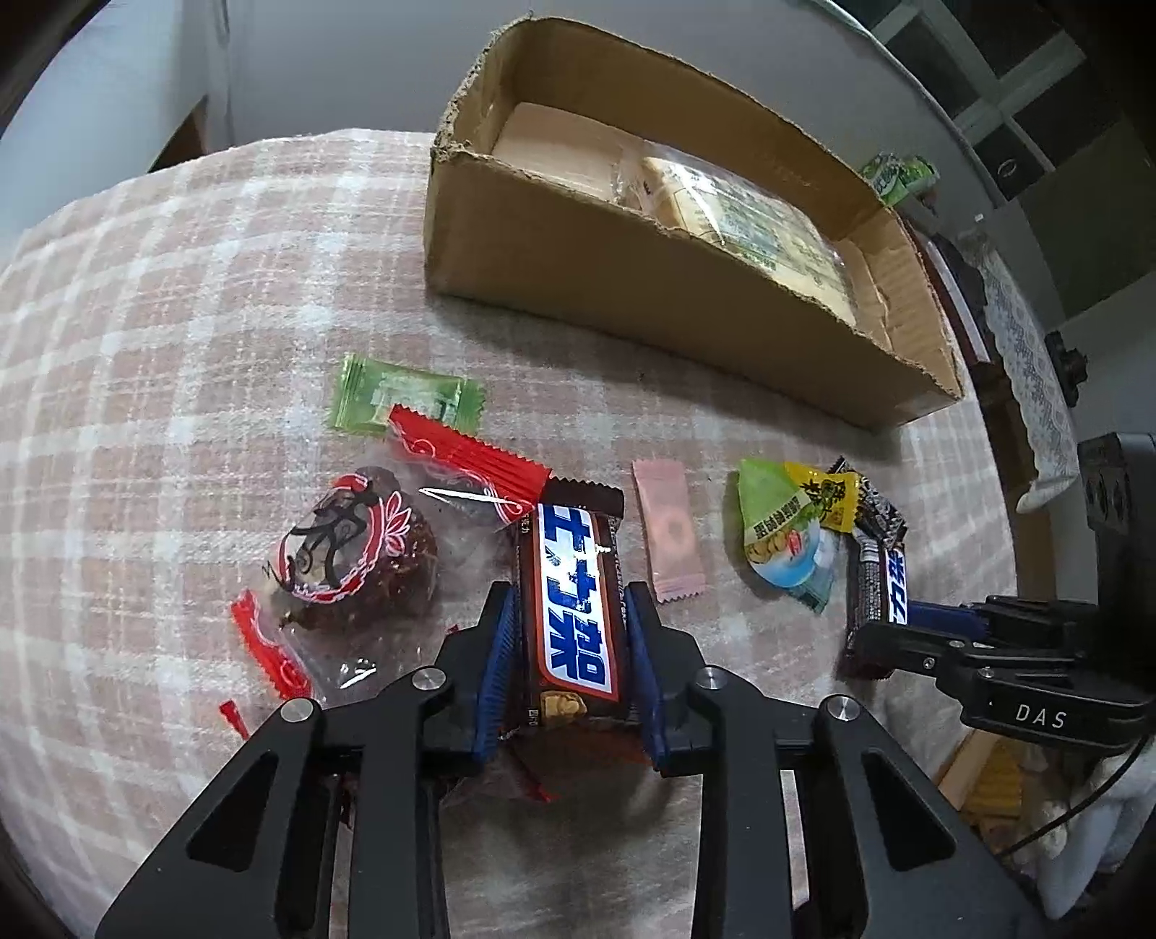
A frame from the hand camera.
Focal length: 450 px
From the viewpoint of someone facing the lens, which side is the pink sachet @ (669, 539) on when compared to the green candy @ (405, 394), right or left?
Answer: left
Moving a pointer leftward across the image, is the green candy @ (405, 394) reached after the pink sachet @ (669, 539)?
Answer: yes
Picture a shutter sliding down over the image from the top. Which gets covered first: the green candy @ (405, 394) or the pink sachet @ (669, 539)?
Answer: the green candy
